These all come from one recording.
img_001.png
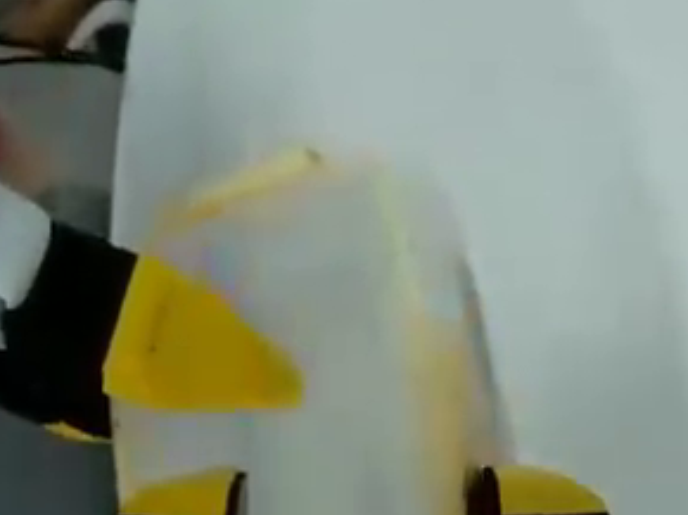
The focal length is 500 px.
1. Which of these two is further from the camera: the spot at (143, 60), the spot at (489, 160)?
the spot at (143, 60)
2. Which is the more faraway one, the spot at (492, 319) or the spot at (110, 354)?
The spot at (492, 319) is further away.
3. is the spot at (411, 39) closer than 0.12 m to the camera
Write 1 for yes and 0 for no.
0
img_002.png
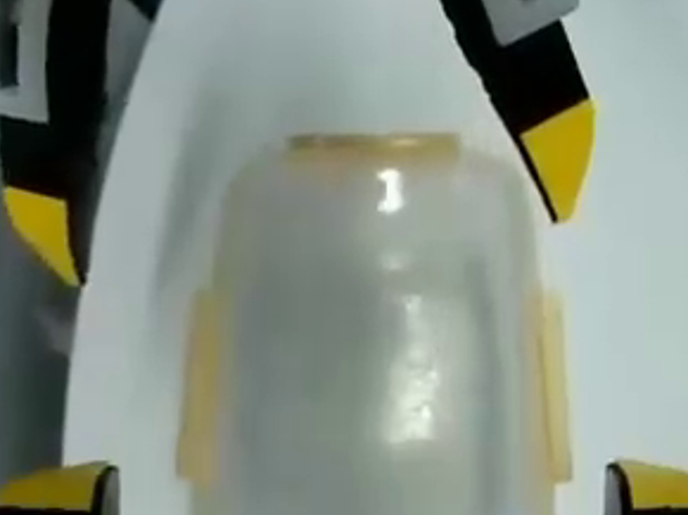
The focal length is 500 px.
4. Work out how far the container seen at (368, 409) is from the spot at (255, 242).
My estimate is 0.099 m.
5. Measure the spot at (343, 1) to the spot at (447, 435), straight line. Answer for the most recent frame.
Close to 0.284 m.
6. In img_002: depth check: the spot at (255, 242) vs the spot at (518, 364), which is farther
The spot at (255, 242) is more distant.
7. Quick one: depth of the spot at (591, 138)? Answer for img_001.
I'd estimate 0.176 m.
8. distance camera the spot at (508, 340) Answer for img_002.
It's roughly 0.220 m from the lens.
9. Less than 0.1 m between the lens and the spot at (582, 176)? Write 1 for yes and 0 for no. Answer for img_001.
0
